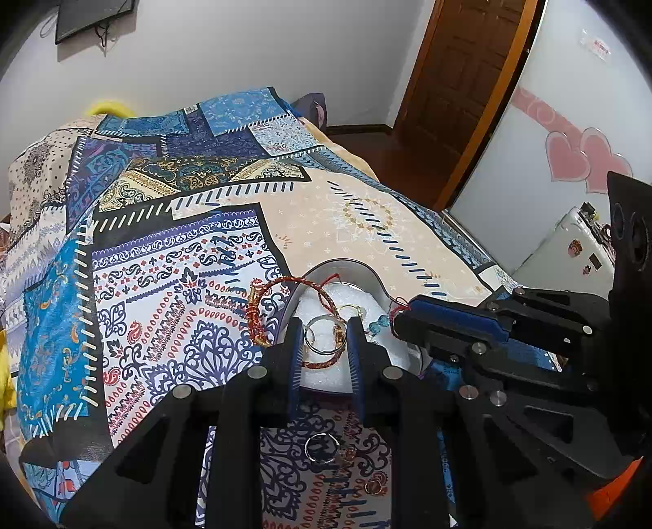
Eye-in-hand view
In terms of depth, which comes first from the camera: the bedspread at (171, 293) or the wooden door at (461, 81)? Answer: the bedspread
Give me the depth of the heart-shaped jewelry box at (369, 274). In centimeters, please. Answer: approximately 17.3 cm
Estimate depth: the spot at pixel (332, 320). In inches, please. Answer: approximately 6.2 in
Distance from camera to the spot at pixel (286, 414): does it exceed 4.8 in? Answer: no
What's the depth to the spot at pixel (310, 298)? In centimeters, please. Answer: approximately 16.6 cm
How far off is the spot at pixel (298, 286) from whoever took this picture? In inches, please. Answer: approximately 6.3 in
